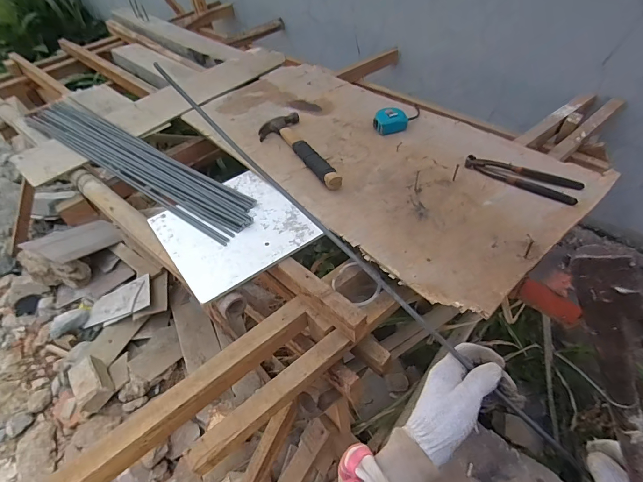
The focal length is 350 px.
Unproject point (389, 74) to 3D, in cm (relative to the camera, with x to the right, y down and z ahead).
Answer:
(31.7, -77.4, 165.2)

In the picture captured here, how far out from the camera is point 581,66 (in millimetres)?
1195

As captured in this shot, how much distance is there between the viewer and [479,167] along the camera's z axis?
780mm

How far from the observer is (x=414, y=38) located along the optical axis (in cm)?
156.6

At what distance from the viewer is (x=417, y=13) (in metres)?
1.482

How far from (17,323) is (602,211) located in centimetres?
275.7

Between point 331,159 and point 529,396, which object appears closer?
point 331,159

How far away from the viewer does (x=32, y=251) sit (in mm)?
1771

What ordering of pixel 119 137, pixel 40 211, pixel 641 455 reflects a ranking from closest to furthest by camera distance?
pixel 641 455 < pixel 119 137 < pixel 40 211

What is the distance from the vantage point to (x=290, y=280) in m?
0.661

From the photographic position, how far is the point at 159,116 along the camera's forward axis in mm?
1111

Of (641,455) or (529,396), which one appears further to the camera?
(529,396)

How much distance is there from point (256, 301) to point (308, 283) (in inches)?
12.36

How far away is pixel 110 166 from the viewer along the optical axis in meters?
0.929

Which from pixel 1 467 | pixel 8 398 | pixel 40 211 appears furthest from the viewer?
pixel 40 211

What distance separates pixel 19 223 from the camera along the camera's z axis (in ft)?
6.791

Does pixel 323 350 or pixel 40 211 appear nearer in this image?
pixel 323 350

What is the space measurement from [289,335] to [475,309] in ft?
1.068

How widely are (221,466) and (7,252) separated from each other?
186.5 cm

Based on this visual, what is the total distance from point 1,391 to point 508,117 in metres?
2.506

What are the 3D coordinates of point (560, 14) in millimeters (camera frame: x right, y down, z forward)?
(789, -746, 1167)

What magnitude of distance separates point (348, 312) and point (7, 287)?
2221 millimetres

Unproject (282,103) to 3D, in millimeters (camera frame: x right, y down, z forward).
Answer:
(-121, -421, 1085)
